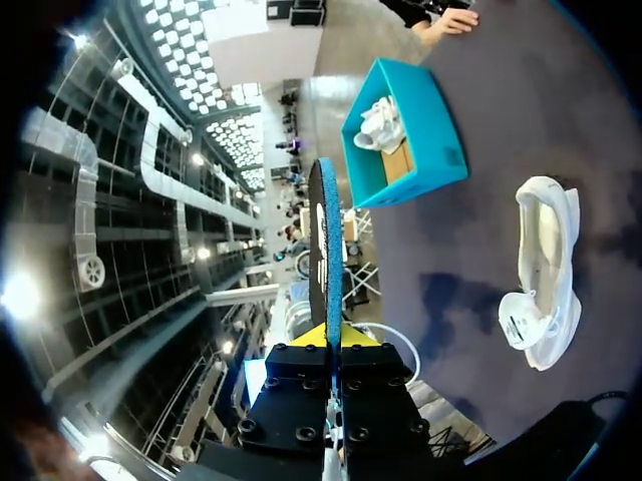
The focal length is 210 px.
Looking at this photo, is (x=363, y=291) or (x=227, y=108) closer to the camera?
(x=363, y=291)

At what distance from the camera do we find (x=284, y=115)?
20.613ft

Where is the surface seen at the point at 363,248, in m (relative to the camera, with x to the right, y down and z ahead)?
(0.462, 0.026, 3.426)

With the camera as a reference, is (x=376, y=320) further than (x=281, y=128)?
No

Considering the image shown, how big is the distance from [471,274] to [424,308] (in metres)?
0.246

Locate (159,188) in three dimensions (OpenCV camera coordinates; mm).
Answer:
(-4476, -1471, 3866)

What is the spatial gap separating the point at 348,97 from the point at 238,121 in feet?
17.702

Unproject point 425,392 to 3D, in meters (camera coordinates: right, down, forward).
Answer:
(0.550, 0.888, 0.972)

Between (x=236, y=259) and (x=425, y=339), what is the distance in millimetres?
7782

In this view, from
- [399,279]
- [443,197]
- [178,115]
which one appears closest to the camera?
[443,197]

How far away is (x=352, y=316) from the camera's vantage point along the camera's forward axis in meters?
4.687

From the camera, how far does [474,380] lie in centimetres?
36.3

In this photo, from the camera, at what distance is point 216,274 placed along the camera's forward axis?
22.088ft

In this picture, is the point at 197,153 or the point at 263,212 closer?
the point at 197,153

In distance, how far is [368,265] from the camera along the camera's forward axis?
3.263 m

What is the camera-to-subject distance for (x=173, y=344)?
3.766 meters

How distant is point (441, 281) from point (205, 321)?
22.963 feet

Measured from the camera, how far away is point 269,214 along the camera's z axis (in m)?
7.141

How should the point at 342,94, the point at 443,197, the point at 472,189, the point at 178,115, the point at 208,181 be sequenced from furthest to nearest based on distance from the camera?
the point at 208,181
the point at 178,115
the point at 342,94
the point at 443,197
the point at 472,189

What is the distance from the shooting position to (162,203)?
13.803 ft

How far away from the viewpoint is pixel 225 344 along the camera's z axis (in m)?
5.997

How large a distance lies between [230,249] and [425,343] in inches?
305.65

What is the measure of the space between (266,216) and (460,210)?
7334 millimetres
